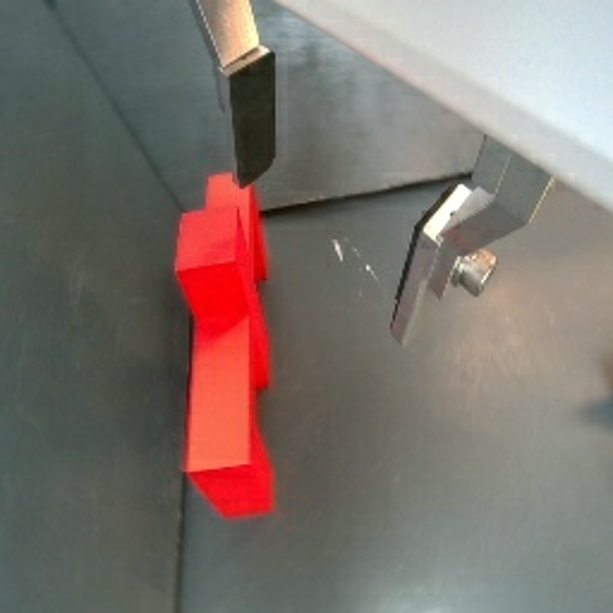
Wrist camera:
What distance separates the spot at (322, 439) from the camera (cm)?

24.1 cm

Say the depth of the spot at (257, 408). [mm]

255 mm

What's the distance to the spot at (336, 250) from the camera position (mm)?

311 mm

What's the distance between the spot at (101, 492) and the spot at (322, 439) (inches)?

5.0 in

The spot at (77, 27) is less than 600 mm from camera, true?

yes

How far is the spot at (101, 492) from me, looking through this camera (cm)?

19.5 cm

